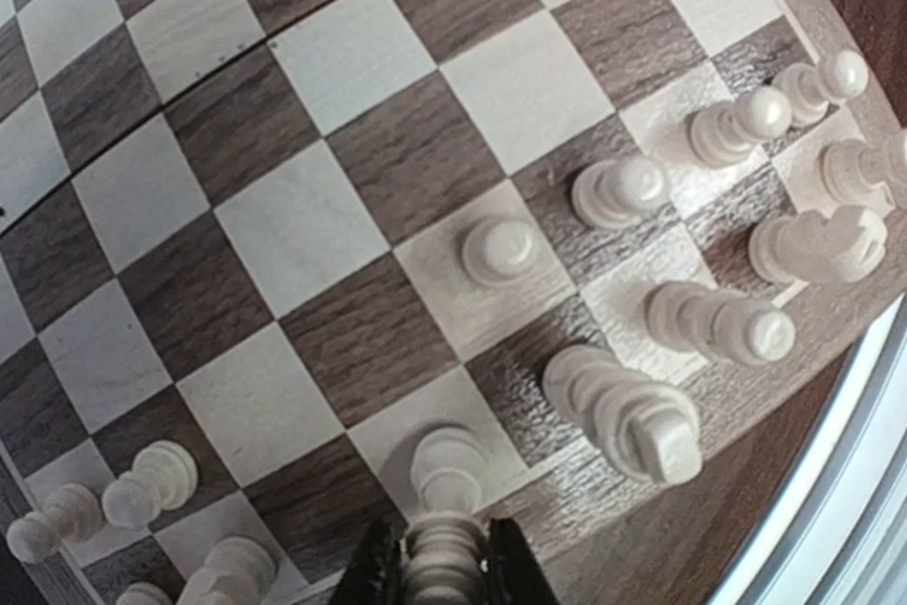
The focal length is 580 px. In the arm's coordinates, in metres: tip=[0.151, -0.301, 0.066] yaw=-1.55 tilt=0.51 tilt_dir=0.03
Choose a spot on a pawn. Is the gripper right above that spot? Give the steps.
Pawn: at (159, 481)
Where the gripper would land: (444, 545)
Offset right in the image ≈ -0.063 m
Offset up in the image ≈ 0.001 m
Image right, in the arm's axes = (cos(yaw), sin(yaw)) = (cos(-1.55), sin(-1.55)) = (0.021, -1.000)
Image up, in the arm's axes = (-sin(yaw), cos(yaw)) = (1.000, 0.021)
Move = offset right × image right + offset up × image up = -0.063 × (0.021, -1.000) + 0.001 × (1.000, 0.021) = (0.000, 0.063) m
New position = tip + move = (0.151, -0.301) + (0.000, 0.063) = (0.151, -0.238) m
Distance to move = √(0.000² + 0.063²) = 0.063 m
Lined up (within 0.02 m)? 0.063 ≥ 0.02, so no
